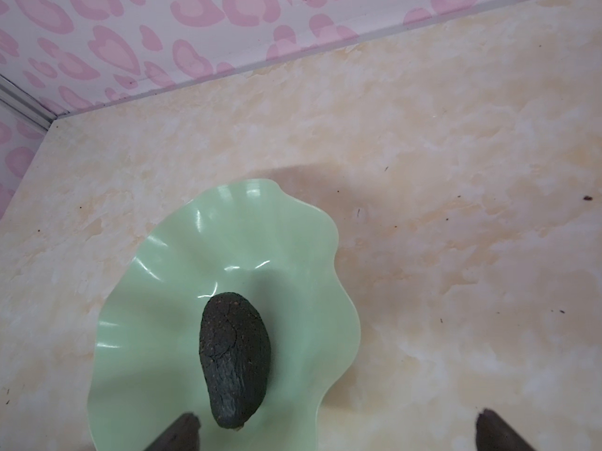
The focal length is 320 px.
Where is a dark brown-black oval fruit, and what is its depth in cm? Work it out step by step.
Position in the image: (235, 345)
Opposite edges: (200, 360), (270, 360)
Apparent span = 270 - 200 = 70 px
Physical span ≈ 5.0 cm
Depth = focal length · physical span / apparent span = 320 · 5.0 / 70 = 22.9 cm
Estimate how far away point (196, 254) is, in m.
0.294
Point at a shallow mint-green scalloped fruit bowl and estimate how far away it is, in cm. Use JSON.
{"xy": [247, 241], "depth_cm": 29.0}
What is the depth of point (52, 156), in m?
0.551
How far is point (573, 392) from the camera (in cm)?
19.2
